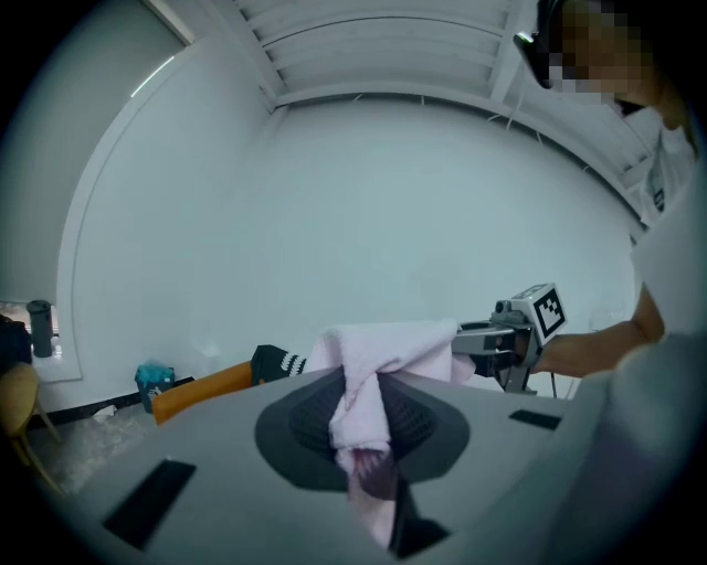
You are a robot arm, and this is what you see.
For pixel [372, 285] versus pixel [466, 345], closer to the camera is pixel [466, 345].
The distance from pixel [463, 336] to pixel [267, 365] is 38.2 in.
From the viewpoint of this photo, pixel [267, 365] is 32.1 in away.
Ranking pixel [285, 328] and pixel [463, 336] by depth, the farther comes out as pixel [285, 328].
